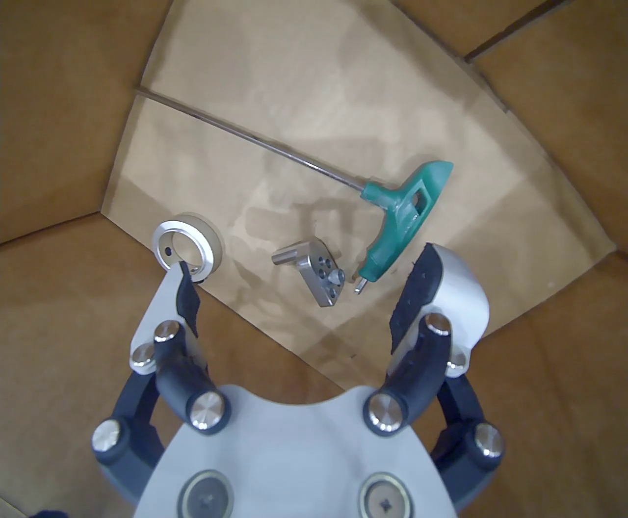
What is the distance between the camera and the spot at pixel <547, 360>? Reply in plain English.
About 13.2 cm.
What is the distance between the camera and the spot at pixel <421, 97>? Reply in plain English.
About 11.4 cm.
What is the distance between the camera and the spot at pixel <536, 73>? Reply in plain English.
About 7.7 cm.
